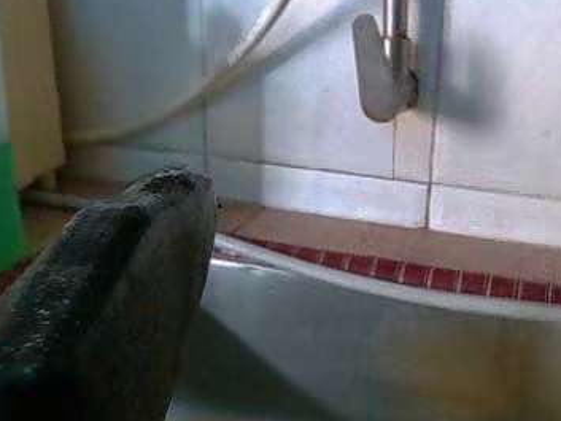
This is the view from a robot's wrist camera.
depth check: the spot at <177, 278> vs the spot at <560, 410>, which is farther
A) the spot at <560, 410>
B) the spot at <177, 278>
A
Work out whether the spot at <45, 177> or the spot at <536, 0> is the more distant one.
A) the spot at <45, 177>
B) the spot at <536, 0>
A
Is it the case that the spot at <208, 153> is closer to the camera than the spot at <129, 267>?
A) Yes
B) No
B
Now find how far the spot at <536, 0> is from the spot at <208, 153>.
A) 27.7 centimeters
B) 39.4 centimeters
A
Tell me how far it is between the spot at <45, 177> and the spot at <560, 410>.
A) 42.3 centimeters
B) 91.9 centimeters
A
Depth of the spot at <417, 161> from the viewer?
A) 46.4 centimeters
B) 85.1 centimeters
A
